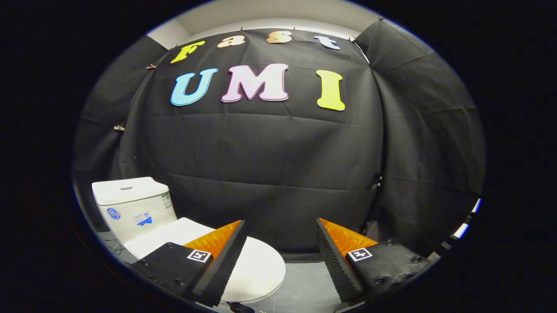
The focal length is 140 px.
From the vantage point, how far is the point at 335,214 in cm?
71.1

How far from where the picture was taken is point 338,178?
70.1 centimetres

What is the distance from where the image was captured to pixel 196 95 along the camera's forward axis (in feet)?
2.136

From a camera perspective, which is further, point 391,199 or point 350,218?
point 350,218

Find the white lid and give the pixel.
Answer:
(256, 265)

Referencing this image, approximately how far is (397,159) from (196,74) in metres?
1.364

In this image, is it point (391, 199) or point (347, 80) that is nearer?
point (391, 199)

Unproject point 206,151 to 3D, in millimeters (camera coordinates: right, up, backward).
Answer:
(-398, 62, -668)

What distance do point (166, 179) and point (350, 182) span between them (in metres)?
1.067

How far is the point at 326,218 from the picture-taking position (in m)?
0.708

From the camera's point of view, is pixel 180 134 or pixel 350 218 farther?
pixel 350 218

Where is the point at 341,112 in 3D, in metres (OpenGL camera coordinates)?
(0.328, 0.317, -0.697)

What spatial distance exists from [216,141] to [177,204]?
1.678 ft

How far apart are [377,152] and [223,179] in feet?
2.841

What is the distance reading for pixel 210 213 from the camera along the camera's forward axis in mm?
673

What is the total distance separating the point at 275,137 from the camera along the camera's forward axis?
0.686 m

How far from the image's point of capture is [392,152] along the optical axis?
623mm

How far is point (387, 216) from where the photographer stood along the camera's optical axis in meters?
0.579
